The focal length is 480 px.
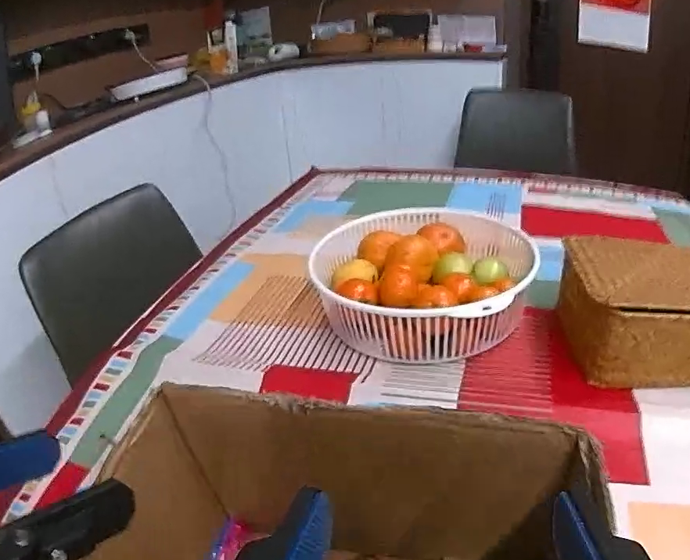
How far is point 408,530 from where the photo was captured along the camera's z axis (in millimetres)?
262

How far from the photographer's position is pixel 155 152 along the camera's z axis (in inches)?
51.31

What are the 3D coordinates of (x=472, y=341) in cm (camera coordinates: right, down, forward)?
(12.5, 6.0, 46.0)

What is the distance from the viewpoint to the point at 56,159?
38.52 inches

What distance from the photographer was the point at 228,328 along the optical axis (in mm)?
585

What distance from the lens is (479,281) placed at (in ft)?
1.707

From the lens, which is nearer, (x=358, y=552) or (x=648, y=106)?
(x=358, y=552)

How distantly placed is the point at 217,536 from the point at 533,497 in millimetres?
217

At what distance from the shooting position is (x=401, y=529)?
26.2 cm

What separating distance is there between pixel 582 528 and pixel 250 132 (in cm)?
183.6

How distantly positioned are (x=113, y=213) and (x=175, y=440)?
741mm

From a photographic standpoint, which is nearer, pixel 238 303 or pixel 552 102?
pixel 238 303

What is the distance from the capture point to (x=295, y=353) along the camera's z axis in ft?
1.717

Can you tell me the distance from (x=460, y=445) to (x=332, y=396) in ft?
0.824

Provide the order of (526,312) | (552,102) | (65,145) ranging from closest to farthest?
(526,312) < (65,145) < (552,102)

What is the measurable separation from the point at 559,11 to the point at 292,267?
193.0cm

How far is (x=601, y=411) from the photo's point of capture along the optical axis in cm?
38.5

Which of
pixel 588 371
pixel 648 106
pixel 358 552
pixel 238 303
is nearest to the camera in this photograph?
pixel 358 552

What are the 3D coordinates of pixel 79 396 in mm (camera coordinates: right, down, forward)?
(-321, 119, 499)

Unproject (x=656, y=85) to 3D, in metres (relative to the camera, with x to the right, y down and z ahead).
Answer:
(1.370, -0.991, 1.789)

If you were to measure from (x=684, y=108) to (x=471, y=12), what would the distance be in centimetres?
109.1

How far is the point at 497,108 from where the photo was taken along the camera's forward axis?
4.911 feet

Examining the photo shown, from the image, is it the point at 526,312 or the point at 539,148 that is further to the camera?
the point at 539,148
